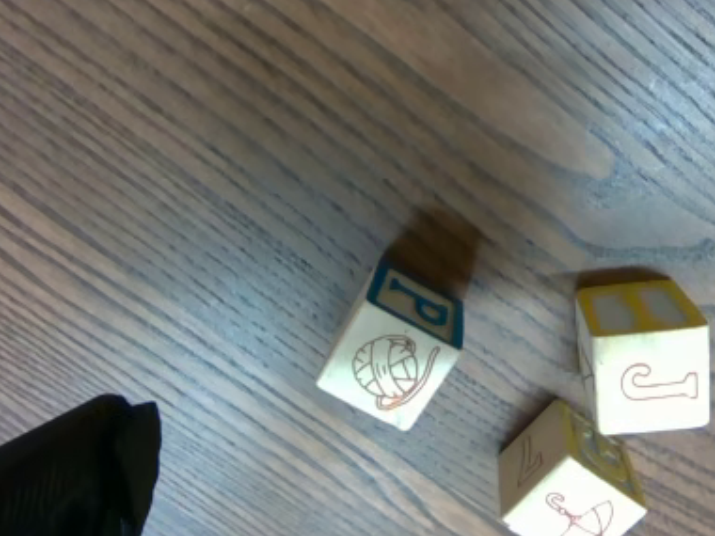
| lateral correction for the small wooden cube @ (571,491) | right |
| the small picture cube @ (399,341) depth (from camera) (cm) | 16.1 |
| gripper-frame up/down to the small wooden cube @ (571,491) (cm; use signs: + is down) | 7.4 |
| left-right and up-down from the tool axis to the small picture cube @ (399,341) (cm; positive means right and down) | [-0.9, 2.8] |
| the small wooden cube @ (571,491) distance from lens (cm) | 17.3 |
